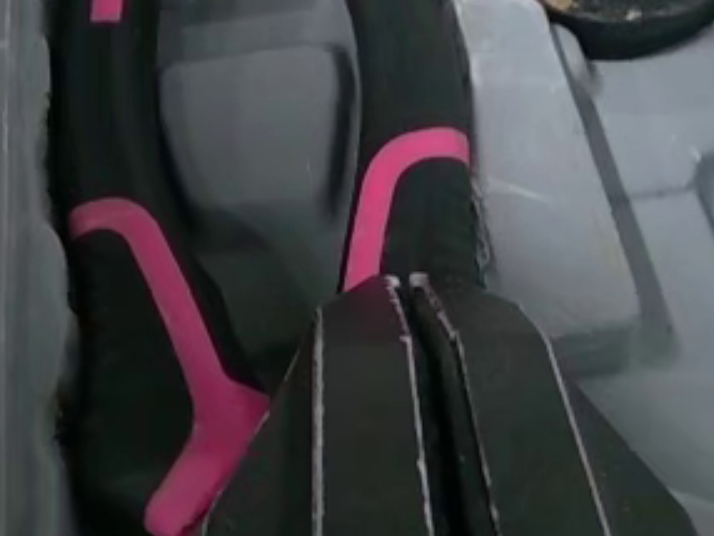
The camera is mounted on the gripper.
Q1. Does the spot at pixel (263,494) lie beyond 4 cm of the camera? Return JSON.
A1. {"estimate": true}

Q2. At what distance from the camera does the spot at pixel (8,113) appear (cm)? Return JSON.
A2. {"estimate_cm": 12.3}

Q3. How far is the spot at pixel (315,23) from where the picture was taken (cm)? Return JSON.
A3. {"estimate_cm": 14.3}

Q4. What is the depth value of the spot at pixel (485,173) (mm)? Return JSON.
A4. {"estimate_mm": 124}

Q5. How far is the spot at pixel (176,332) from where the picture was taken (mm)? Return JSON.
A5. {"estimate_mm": 110}

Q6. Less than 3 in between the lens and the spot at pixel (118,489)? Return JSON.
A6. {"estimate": false}

